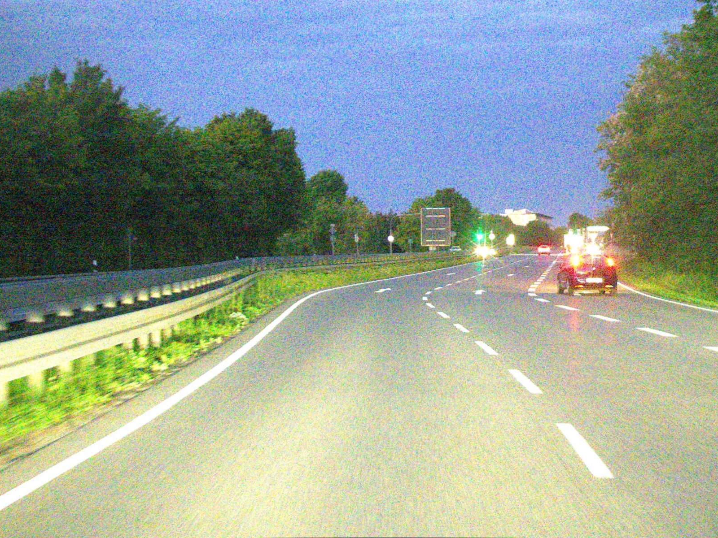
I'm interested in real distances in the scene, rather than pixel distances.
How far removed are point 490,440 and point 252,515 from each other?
4.10 meters

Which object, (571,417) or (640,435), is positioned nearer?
(640,435)

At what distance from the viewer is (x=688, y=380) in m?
19.1

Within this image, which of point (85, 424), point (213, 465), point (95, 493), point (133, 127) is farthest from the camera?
point (133, 127)

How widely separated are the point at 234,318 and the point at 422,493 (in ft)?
67.2

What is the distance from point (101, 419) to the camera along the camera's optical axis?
1346cm

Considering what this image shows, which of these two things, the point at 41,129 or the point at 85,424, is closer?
the point at 85,424

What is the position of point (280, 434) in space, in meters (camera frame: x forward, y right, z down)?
(12.68, -0.64, 1.35)

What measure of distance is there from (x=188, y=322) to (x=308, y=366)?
2405 mm

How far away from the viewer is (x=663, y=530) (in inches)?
334

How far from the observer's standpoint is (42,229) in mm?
70435

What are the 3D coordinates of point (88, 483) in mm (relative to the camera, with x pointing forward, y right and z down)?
(9953, -1746, 1378)

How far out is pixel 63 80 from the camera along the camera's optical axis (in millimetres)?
70673

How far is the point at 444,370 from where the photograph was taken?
64.9 ft

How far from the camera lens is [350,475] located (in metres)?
10.5

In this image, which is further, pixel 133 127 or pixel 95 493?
pixel 133 127

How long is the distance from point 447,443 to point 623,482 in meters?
2.37

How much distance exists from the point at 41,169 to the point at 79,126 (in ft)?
14.3

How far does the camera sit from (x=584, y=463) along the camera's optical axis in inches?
447

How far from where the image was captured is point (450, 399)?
15856mm

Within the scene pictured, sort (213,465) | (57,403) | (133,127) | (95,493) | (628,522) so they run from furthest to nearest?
(133,127) > (57,403) > (213,465) > (95,493) > (628,522)

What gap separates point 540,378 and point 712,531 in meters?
10.3

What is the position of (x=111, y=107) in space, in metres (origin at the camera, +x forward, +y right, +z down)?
(76.01, -12.22, -7.93)
